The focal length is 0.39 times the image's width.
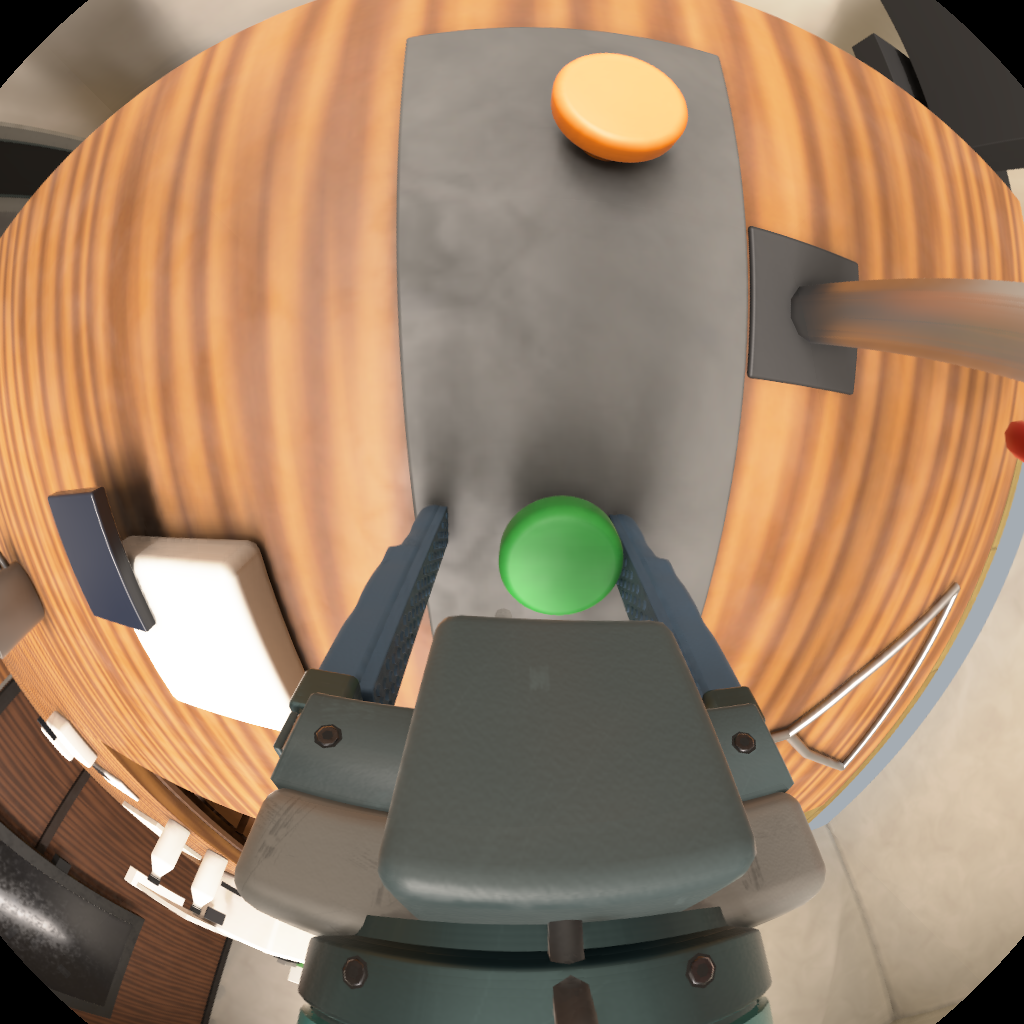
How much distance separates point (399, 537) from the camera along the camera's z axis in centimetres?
18.1

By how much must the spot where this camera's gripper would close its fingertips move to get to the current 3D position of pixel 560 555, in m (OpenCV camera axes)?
(0.010, 0.008, -0.036)

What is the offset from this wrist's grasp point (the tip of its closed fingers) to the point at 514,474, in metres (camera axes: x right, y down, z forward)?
(-0.006, -0.022, -0.009)

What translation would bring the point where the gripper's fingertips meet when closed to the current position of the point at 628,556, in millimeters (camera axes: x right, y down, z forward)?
(33, 8, -36)

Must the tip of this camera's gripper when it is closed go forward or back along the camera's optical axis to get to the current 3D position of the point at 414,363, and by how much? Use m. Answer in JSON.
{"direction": "back", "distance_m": 0.026}

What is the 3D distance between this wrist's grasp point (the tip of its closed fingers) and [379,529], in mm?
69

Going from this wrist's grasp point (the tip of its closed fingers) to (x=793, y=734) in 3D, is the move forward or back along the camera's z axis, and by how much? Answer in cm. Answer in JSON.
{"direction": "forward", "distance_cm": 7.0}

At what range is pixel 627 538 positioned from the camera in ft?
0.473

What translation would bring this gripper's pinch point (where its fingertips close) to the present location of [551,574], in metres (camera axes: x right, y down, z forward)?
(0.007, 0.015, -0.033)

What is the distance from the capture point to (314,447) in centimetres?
16.4

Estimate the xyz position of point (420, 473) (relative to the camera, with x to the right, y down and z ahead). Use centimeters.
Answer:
(-3.7, -1.6, 16.0)

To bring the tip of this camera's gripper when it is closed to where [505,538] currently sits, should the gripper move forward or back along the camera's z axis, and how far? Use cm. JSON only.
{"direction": "back", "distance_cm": 3.5}

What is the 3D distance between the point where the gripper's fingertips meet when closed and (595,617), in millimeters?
59

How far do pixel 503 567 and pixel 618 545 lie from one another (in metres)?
0.040

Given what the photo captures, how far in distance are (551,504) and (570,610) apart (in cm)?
4.0

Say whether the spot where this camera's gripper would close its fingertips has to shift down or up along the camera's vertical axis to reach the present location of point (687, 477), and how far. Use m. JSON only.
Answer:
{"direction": "up", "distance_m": 0.021}

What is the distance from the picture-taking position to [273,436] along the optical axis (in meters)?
0.162

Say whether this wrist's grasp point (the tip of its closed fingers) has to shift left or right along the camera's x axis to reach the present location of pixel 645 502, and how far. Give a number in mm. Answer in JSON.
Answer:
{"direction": "right", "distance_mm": 50}

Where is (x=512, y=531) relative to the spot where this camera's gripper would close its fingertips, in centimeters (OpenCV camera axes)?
(-0.6, 0.0, -3.7)

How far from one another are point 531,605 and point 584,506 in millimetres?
40
